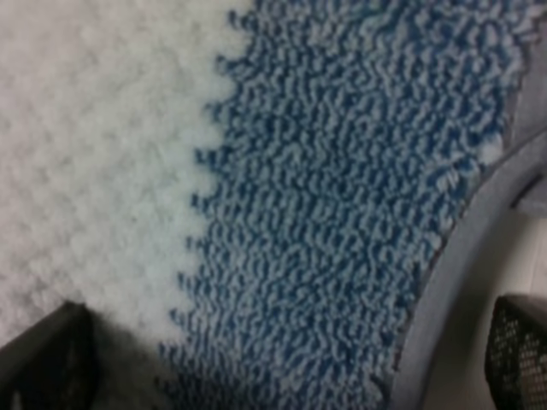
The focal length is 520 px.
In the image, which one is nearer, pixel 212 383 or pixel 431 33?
pixel 431 33

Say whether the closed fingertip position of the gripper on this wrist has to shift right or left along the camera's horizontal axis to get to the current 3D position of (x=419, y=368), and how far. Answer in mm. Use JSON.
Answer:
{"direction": "right", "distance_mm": 25}

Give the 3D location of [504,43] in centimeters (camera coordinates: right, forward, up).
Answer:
(3.6, 8.1, 2.5)

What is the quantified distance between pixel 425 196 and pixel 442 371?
46 mm

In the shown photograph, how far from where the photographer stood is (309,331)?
9.8 cm

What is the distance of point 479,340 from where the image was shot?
11.4 centimetres

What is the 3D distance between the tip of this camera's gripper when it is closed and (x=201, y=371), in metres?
0.023

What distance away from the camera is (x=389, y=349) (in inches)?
3.81

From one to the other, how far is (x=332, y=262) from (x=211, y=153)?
0.097ft

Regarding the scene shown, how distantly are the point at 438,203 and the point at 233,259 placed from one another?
0.038 meters

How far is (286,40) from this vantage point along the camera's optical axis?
8.9 cm

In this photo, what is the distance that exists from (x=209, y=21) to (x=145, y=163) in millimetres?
28

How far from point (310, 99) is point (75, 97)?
0.145ft

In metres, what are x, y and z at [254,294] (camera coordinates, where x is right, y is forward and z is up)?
(-0.004, 0.098, -0.017)

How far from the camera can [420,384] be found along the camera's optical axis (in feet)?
0.329

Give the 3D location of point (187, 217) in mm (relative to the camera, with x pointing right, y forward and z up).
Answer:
(-16, 98, -2)

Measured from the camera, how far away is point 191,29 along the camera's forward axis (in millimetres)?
91

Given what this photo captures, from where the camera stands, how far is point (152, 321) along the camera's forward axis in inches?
4.14

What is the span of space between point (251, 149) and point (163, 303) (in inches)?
1.42

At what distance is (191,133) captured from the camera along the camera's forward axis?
9.4 cm

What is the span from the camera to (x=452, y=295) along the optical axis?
0.316 ft

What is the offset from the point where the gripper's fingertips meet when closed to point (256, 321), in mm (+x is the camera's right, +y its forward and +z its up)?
(-6, -21, 8)
